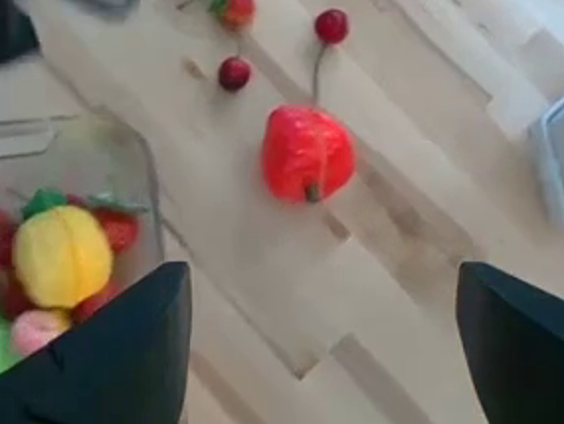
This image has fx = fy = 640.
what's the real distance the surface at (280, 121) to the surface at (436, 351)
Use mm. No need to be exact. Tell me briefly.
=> Somewhere around 175 mm.
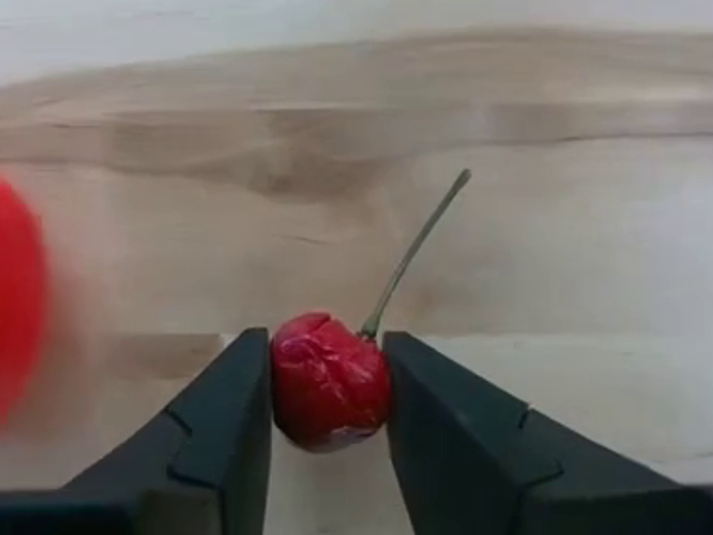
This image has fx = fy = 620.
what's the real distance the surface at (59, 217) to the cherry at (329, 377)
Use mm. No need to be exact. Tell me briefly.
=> Somewhere around 65 mm.
